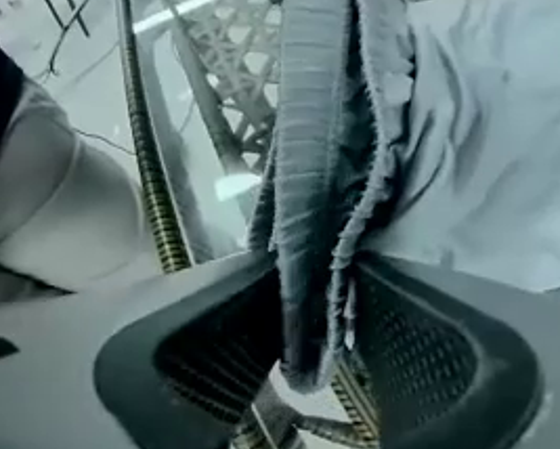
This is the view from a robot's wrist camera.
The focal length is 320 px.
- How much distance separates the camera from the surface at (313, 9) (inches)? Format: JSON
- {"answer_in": 3.2}
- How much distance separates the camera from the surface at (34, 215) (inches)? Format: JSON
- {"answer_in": 9.6}
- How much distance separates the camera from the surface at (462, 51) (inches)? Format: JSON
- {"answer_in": 6.2}
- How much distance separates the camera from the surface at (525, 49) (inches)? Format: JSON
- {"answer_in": 5.9}
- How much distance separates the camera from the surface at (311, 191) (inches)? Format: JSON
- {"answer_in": 4.3}
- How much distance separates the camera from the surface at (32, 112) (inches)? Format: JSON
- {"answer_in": 9.2}
